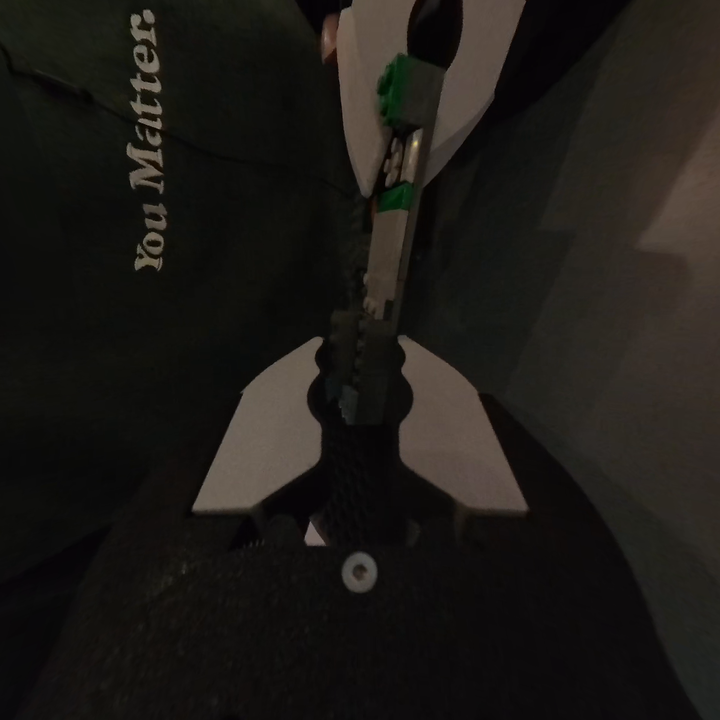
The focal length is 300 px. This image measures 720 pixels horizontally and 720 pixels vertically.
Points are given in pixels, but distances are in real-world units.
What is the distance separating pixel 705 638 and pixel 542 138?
0.637 ft

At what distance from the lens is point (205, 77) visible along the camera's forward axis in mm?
182

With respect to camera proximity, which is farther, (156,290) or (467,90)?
(156,290)

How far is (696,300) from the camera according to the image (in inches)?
3.65

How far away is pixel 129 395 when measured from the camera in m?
0.20

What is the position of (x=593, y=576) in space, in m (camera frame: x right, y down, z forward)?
(0.040, 0.038, 0.052)

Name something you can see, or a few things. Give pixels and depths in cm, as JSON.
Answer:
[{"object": "green brick", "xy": [391, 89], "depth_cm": 9.5}, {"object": "long grey lego plate", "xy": [389, 249], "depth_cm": 11.3}]

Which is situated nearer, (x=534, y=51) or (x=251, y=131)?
(x=534, y=51)

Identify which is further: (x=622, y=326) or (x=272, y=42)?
(x=272, y=42)

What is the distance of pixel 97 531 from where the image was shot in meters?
0.22

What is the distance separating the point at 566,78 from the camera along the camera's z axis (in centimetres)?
13.8

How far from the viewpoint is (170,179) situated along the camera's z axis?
183mm

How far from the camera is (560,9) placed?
0.14 metres

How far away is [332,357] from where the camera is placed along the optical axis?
0.13 meters

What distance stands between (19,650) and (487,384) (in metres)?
0.36

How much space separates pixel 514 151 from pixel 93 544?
14.87 inches

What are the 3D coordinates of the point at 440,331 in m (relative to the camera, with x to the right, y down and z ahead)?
(0.051, -0.018, 0.194)

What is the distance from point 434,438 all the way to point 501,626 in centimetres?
3.9
